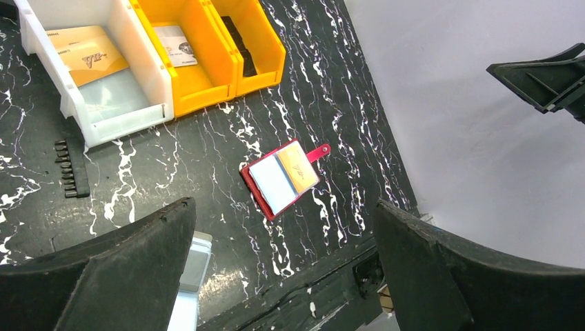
Estimate the physical length of the gold credit card at (x=295, y=163) from the picture.
1: 201 millimeters 2: 91 millimeters
2
If you measured straight from the gold credit card at (x=295, y=163) to the red card holder at (x=321, y=151) with a ruler, what would you get?
1: 319 millimeters 2: 179 millimeters 3: 100 millimeters 4: 569 millimeters
3
Estimate the distance between the camera and the gold credit card at (x=295, y=163).
1: 579 millimeters 2: 398 millimeters
1
